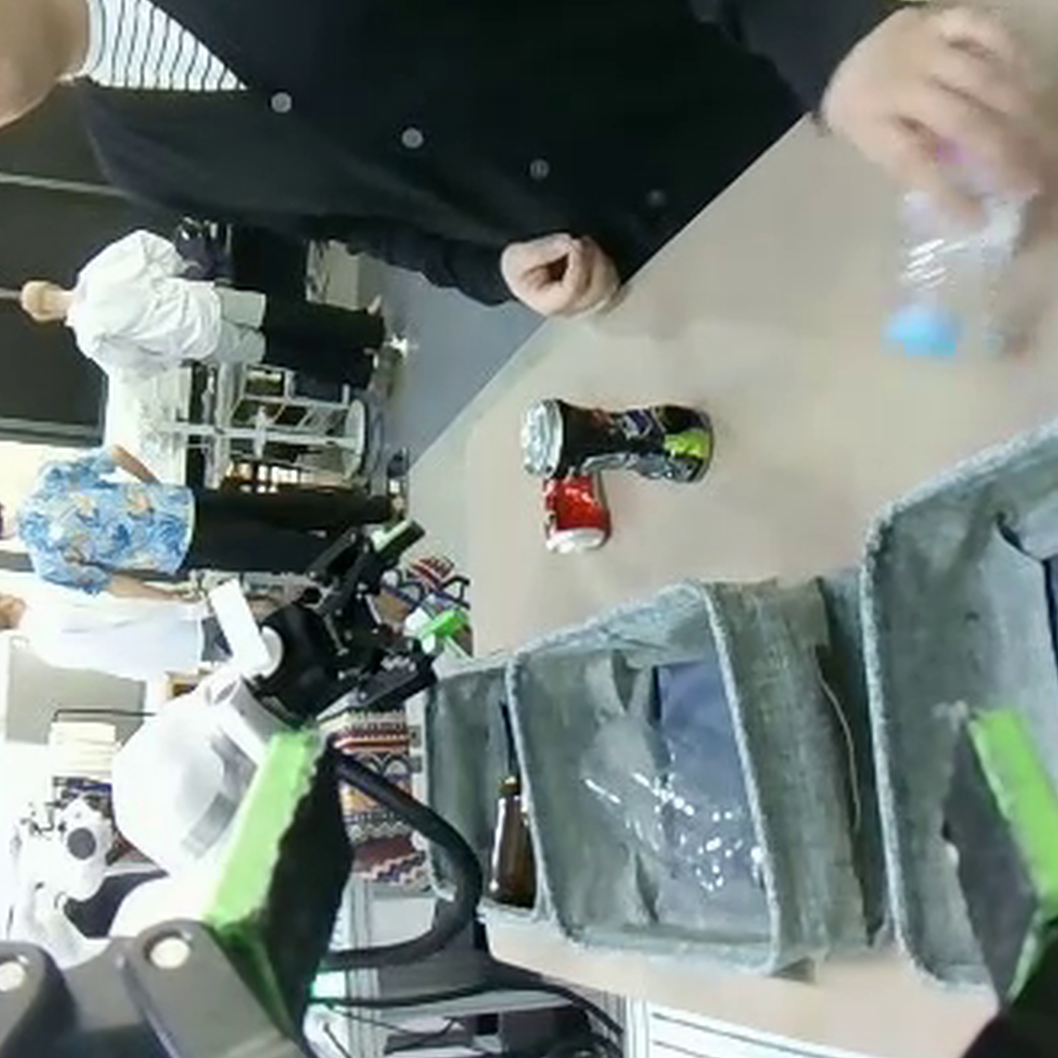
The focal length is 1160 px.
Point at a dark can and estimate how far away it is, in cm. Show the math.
Position in the image: (656, 442)
Opposite edges: (522, 438), (710, 443)
Size in pixels = sqrt((710 - 522)^2 + (443 - 438)^2) = 188 px
Physical size ≈ 13.9 cm
Depth = focal length * physical size / size in pixels = 1160 * 13.9 / 188 = 85.8 cm
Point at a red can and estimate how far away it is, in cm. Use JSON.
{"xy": [576, 513], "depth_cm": 96.5}
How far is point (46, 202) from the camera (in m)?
6.106
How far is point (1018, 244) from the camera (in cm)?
56.5
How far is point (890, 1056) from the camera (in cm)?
57.7
